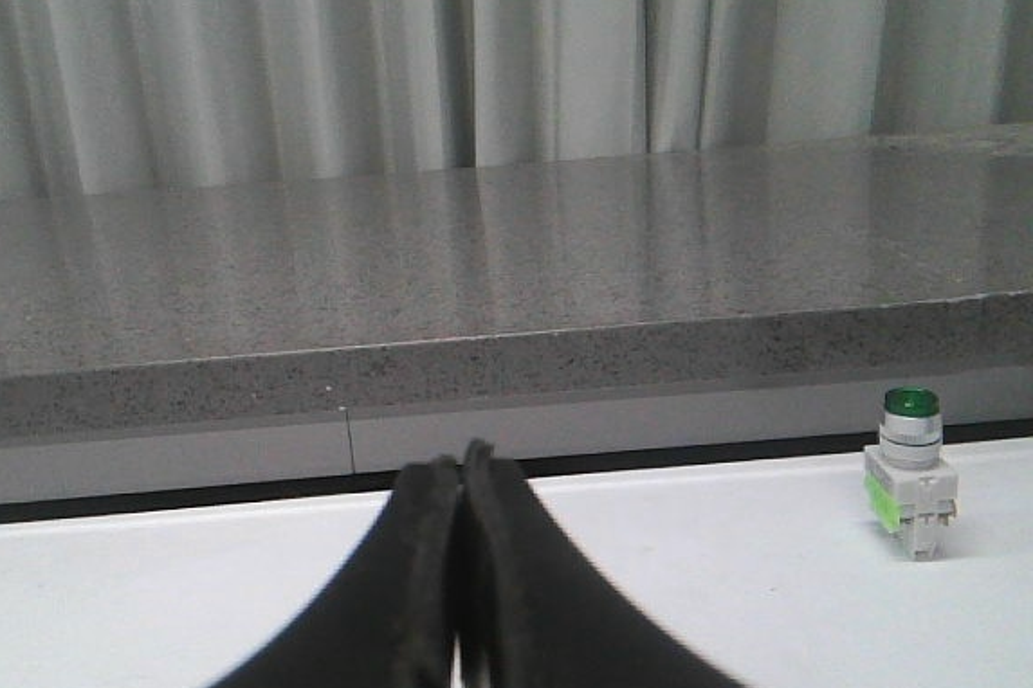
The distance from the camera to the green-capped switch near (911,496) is 42.7 centimeters.
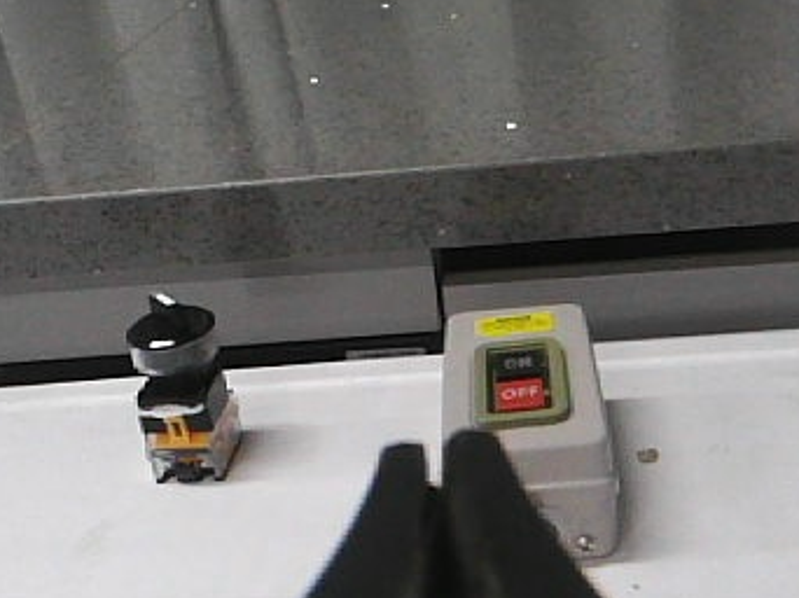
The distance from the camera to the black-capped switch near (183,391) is 45.0 centimeters.
